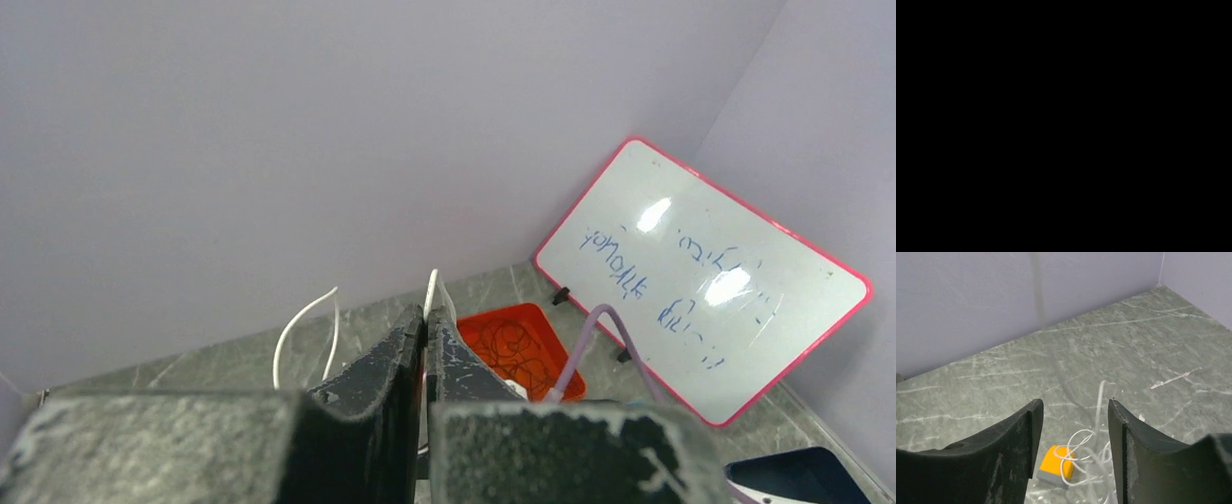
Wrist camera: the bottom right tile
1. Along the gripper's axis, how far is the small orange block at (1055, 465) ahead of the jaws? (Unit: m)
0.029
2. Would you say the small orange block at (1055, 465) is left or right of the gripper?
left
